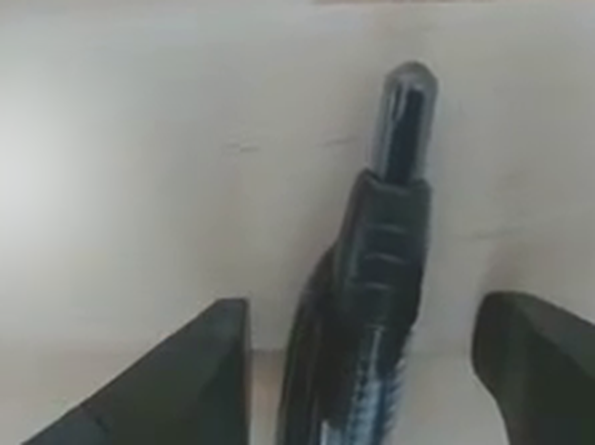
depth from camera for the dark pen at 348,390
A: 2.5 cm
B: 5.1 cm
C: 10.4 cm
C: 10.4 cm
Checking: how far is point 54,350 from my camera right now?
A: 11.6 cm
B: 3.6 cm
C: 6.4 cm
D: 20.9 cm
A: 11.6 cm
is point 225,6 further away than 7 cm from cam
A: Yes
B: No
A: Yes
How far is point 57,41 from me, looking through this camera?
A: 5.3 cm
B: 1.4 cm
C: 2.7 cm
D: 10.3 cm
D: 10.3 cm
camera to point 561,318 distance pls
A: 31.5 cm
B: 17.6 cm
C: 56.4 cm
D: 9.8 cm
D: 9.8 cm
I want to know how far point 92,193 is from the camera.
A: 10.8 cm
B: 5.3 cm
A: 10.8 cm
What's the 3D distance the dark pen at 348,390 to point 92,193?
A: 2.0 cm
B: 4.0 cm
B: 4.0 cm
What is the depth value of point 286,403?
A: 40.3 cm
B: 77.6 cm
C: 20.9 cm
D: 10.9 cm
D: 10.9 cm
